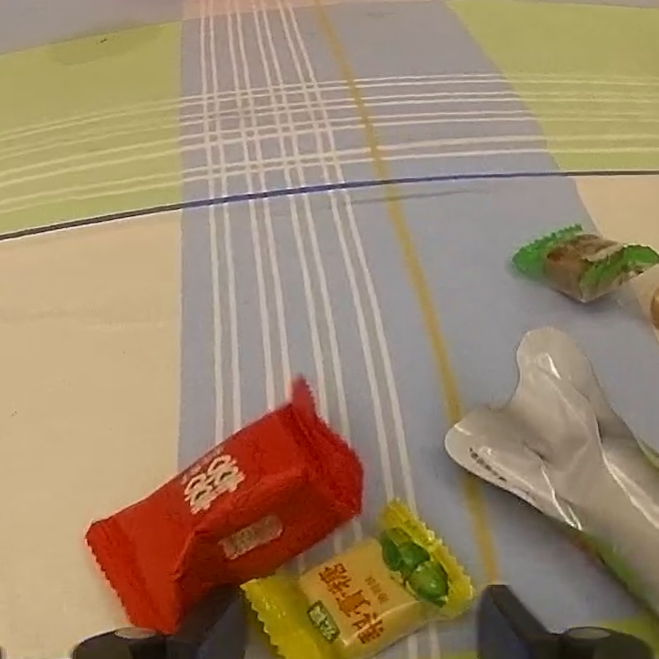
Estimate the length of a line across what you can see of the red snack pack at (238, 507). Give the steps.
Physical span ≈ 6.2 cm
Endpoints: (117, 592), (340, 437)
Apparent span = √((340 − 117)² + (592 − 437)²) = 272 px
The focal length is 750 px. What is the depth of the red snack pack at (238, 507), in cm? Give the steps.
Distance = focal length × physical span ÷ apparent span = 750 × 6.2 ÷ 272 = 17.1 cm
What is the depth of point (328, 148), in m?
0.281
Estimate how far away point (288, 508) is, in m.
0.161
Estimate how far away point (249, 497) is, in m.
0.159
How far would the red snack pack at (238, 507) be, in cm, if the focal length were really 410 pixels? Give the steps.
Distance = focal length × physical span ÷ apparent span = 410 × 6.2 ÷ 272 = 9.3 cm
